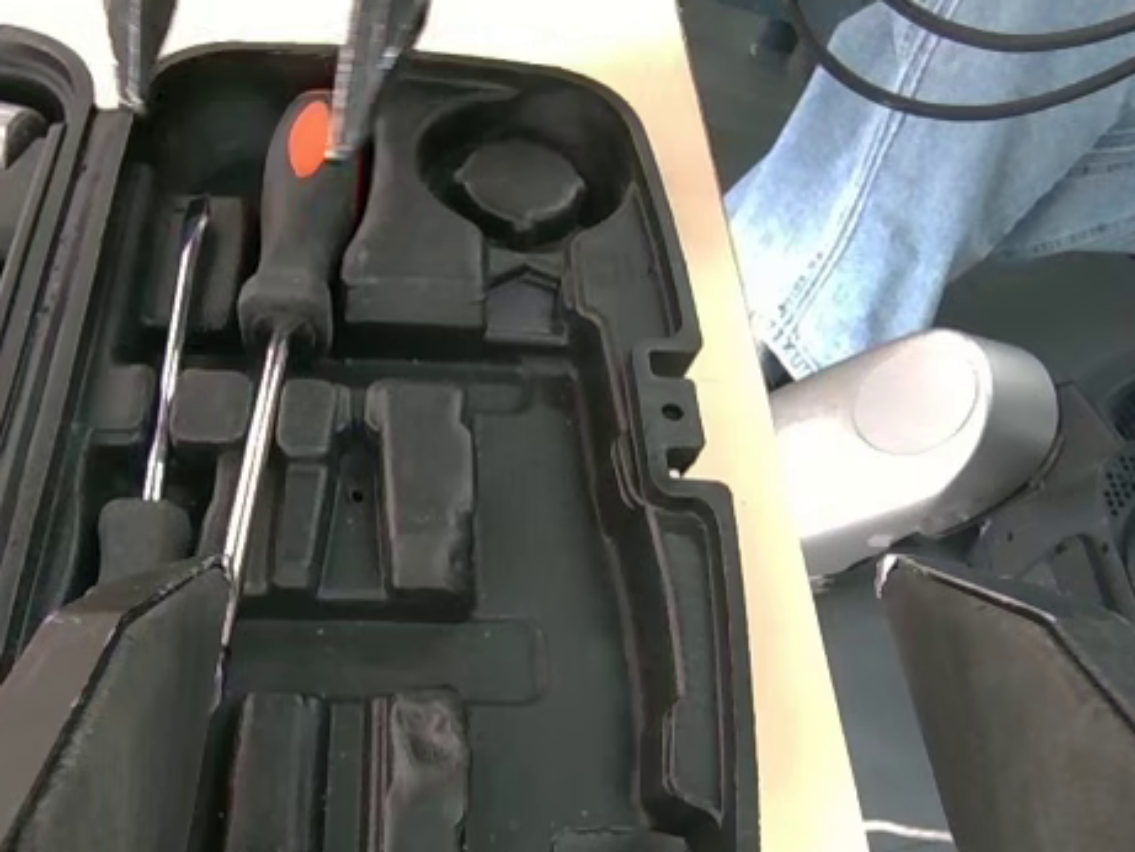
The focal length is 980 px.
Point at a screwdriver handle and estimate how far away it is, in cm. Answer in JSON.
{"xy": [311, 193], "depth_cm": 23.9}
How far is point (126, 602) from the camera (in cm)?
8.1
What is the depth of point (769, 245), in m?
0.801
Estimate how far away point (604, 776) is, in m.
0.192
